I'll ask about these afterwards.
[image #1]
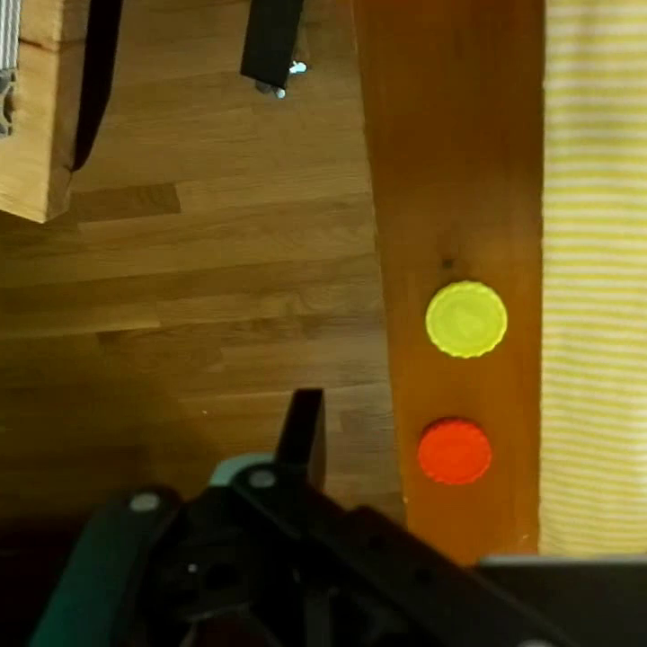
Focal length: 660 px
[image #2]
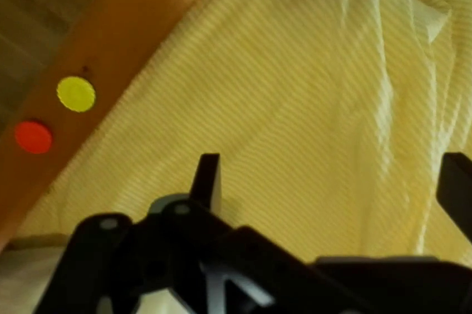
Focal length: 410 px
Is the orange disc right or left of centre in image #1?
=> Right.
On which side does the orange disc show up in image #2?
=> Left.
